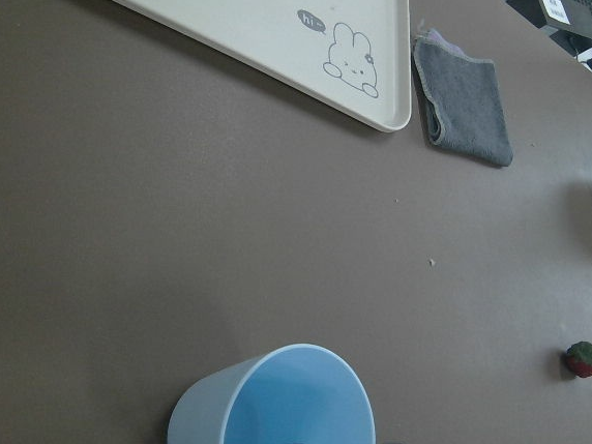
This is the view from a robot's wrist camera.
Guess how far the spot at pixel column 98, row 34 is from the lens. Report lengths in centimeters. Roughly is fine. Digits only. 29
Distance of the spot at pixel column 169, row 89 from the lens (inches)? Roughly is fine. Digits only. 12
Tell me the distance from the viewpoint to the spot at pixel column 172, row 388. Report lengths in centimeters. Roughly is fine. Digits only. 25
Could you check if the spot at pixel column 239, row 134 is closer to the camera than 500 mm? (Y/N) Y
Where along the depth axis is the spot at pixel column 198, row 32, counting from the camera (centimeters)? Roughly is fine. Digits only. 31
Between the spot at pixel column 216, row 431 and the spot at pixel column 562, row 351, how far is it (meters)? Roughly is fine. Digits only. 0.42
